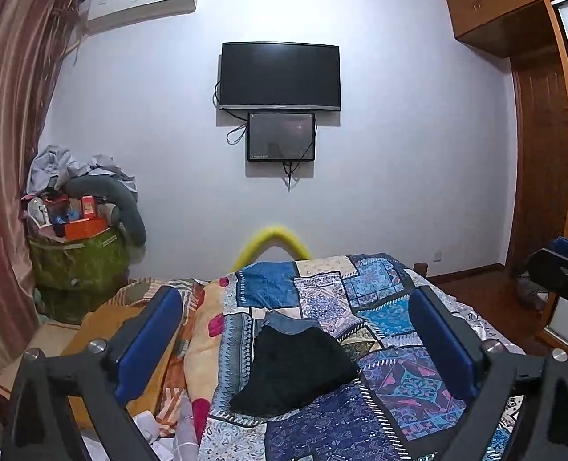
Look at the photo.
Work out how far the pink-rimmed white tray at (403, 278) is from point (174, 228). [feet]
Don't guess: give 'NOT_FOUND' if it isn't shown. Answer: NOT_FOUND
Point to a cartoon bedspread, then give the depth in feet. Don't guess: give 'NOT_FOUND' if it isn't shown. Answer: NOT_FOUND
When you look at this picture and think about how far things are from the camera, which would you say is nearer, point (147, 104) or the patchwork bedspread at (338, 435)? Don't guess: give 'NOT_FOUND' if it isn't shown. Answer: the patchwork bedspread at (338, 435)
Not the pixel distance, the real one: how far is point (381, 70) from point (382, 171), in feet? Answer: 2.3 feet
